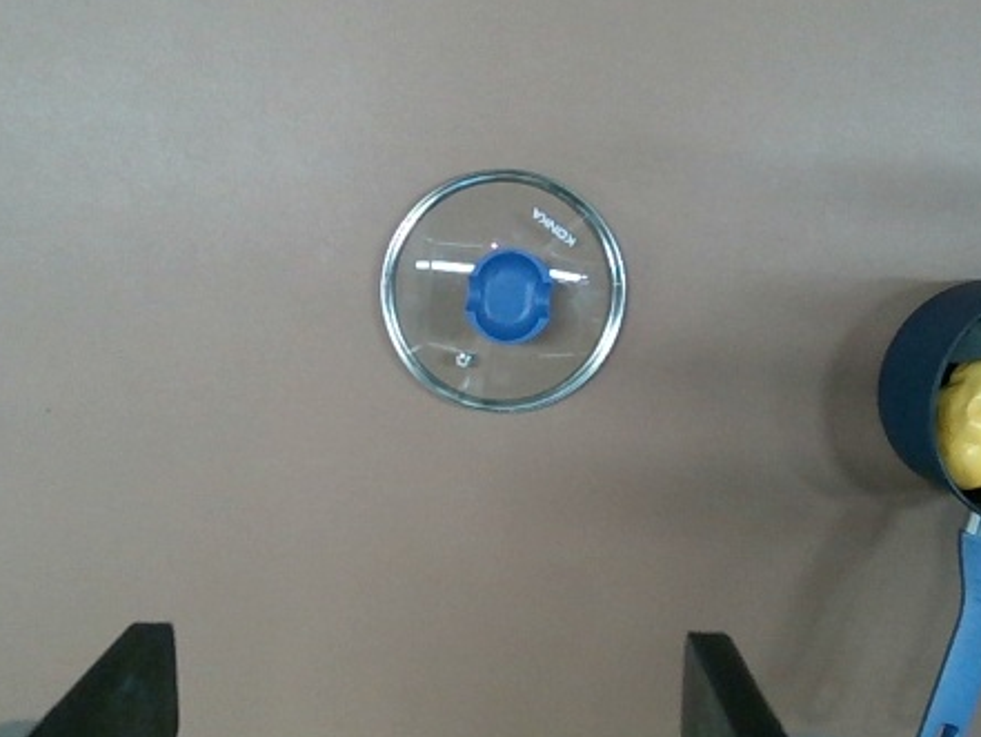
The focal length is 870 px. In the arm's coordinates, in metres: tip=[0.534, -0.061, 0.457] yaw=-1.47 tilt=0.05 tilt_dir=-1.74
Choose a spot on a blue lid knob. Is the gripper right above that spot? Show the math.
Blue lid knob: pixel (510, 283)
Spot straight below the gripper: (441, 376)
Gap right in the picture ~ 0.047 m
Gap up in the picture ~ 0.067 m
Picture right, in the arm's axes = (cos(yaw), sin(yaw)) = (cos(-1.47), sin(-1.47)) = (0.101, -0.995)
Picture up, in the arm's axes = (-sin(yaw), cos(yaw)) = (0.995, 0.101)
Move = gap right * picture right + gap up * picture up = 0.047 * (0.101, -0.995) + 0.067 * (0.995, 0.101) = (0.071, -0.040) m
New position = tip + move = (0.534, -0.061) + (0.071, -0.040) = (0.605, -0.101) m
Length of the move = sqrt(0.071**2 + (-0.040)**2) = 0.081 m
Lined up (within 0.02 m)? 0.081 >= 0.02, so no
